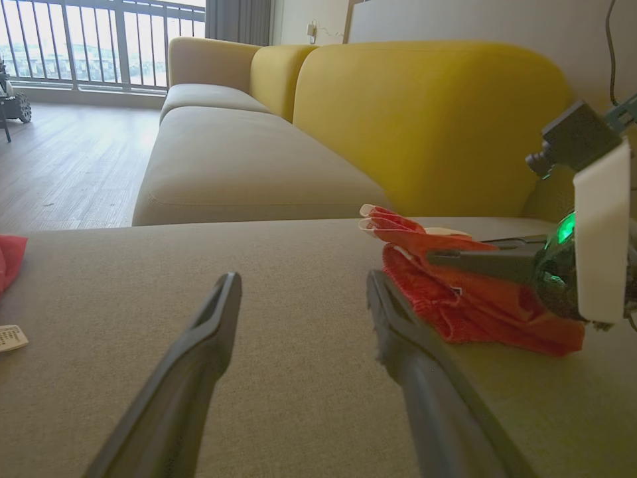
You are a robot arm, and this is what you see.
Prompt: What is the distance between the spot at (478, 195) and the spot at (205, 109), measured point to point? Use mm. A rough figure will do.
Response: 1148 mm

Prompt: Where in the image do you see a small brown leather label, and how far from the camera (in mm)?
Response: Not in frame

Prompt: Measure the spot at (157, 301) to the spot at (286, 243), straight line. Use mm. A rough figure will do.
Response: 164 mm

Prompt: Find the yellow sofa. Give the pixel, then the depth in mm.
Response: (428, 112), 717 mm

